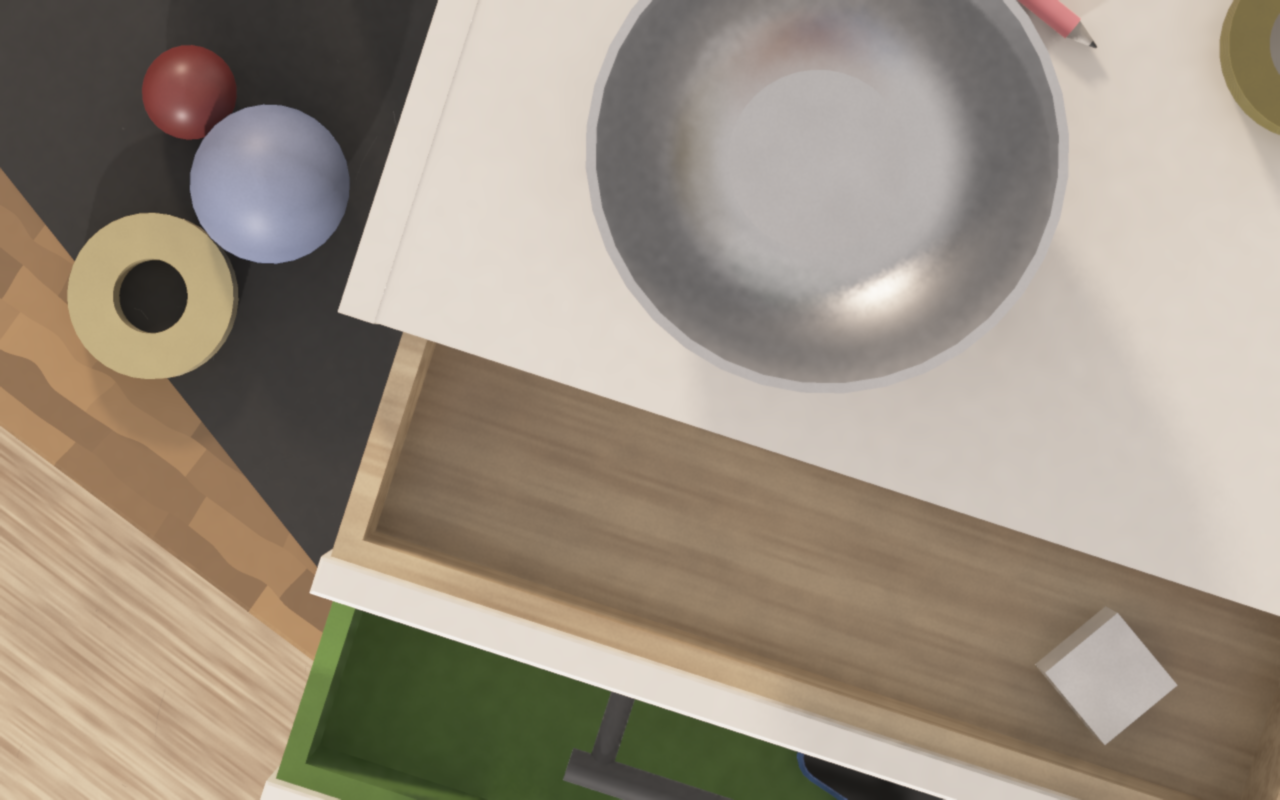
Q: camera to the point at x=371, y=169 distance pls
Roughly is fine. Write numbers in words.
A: one hundred fifty-six centimetres
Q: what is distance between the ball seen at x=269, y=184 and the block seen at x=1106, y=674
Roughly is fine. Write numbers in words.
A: forty-seven centimetres
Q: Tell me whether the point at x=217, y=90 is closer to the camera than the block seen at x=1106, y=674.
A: no
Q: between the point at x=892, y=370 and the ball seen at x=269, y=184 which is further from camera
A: the ball seen at x=269, y=184
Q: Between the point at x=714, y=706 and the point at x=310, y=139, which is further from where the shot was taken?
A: the point at x=310, y=139
